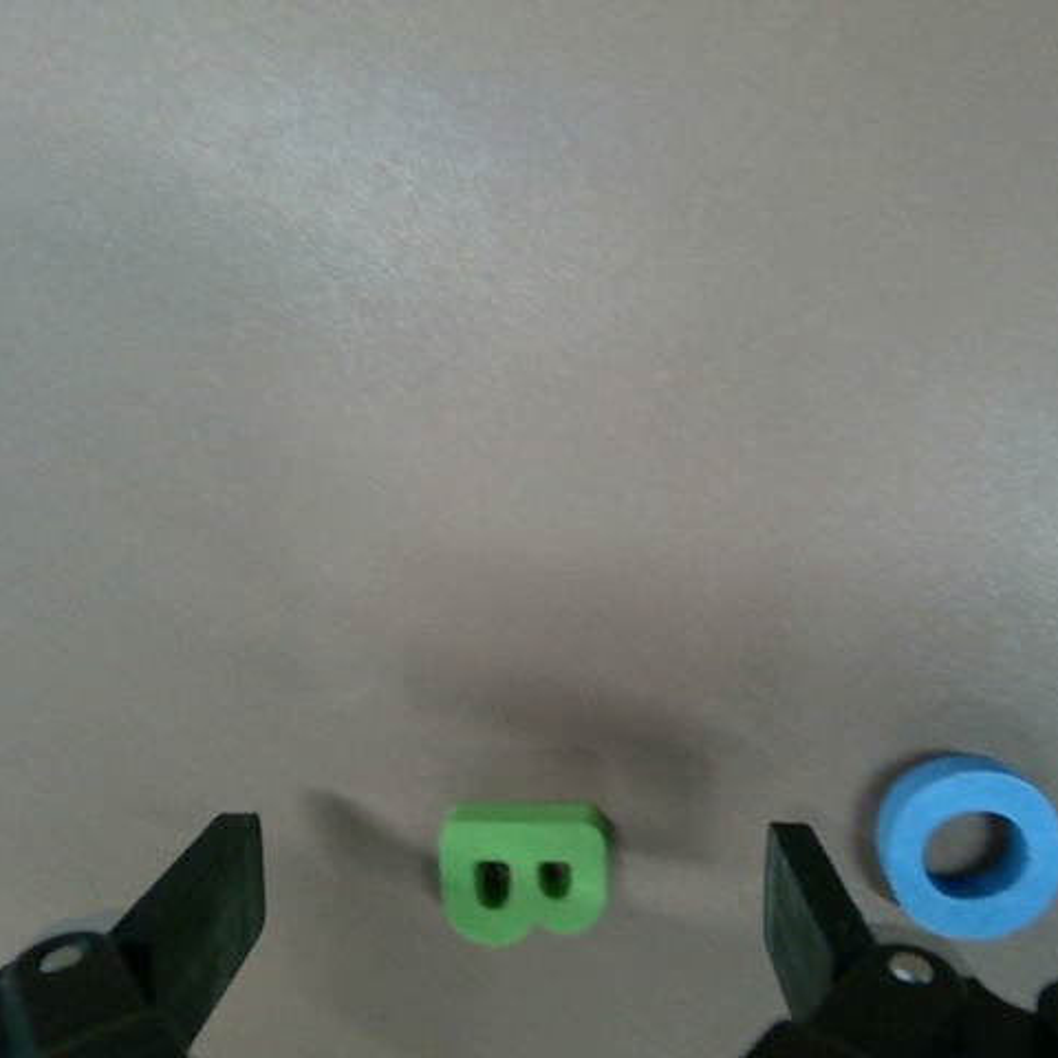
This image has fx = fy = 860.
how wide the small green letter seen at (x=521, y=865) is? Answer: 3.1 cm
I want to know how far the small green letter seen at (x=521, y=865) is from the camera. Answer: 15.9 cm
